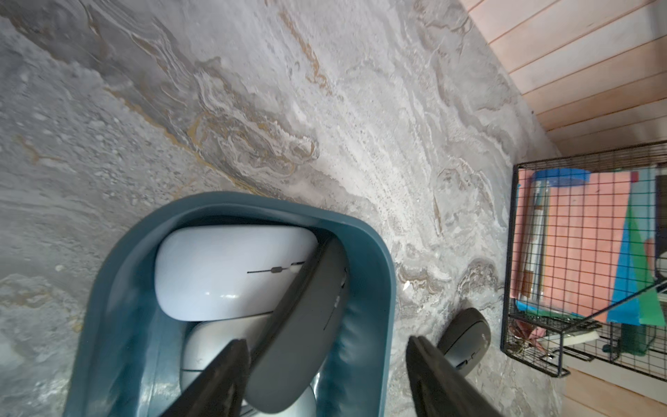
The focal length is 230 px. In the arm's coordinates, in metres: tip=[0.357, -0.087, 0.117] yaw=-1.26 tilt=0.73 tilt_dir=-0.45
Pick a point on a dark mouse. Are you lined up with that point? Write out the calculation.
Dark mouse: at (306, 317)
Where the gripper would land if lowered straight down: (281, 305)
Error right in the picture ≈ 0.015 m
Error up in the picture ≈ -0.007 m
Picture right, in the arm's axes = (cos(yaw), sin(yaw)) = (cos(-1.26), sin(-1.26)) = (0.306, -0.952)
Picture up, in the arm's axes = (-sin(yaw), cos(yaw)) = (0.952, 0.306)
Move = error right * picture right + error up * picture up = 0.015 * (0.306, -0.952) + (-0.007) * (0.952, 0.306) = (-0.002, -0.016) m
Target = tip + move = (0.357, -0.087) + (-0.002, -0.016) = (0.355, -0.103) m
Distance to move = sqrt((-0.002)^2 + (-0.016)^2) = 0.016 m
Lined up (within 0.02 m)? 0.016 < 0.02, so yes
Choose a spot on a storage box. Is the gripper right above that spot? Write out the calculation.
Storage box: at (376, 275)
Where the gripper would land if lowered straight down: (281, 305)
Error right in the picture ≈ 0.073 m
Error up in the picture ≈ 0.009 m
Picture right, in the arm's axes = (cos(yaw), sin(yaw)) = (cos(-1.26), sin(-1.26)) = (0.306, -0.952)
Picture up, in the arm's axes = (-sin(yaw), cos(yaw)) = (0.952, 0.306)
Move = error right * picture right + error up * picture up = 0.073 * (0.306, -0.952) + 0.009 * (0.952, 0.306) = (0.031, -0.067) m
Target = tip + move = (0.357, -0.087) + (0.031, -0.067) = (0.388, -0.154) m
Distance to move = sqrt(0.031^2 + (-0.067)^2) = 0.074 m
Lined up (within 0.02 m)? 0.074 >= 0.02, so no
